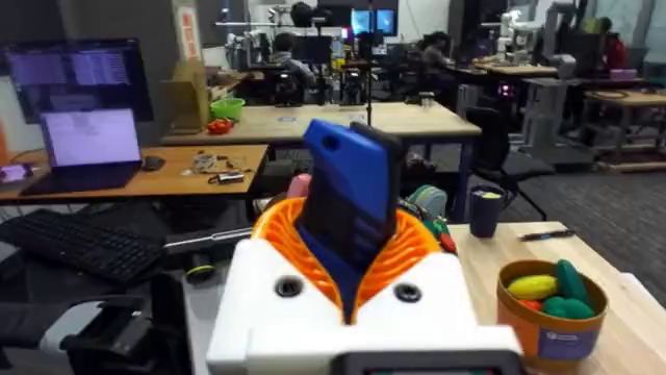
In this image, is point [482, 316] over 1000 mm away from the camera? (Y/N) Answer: N
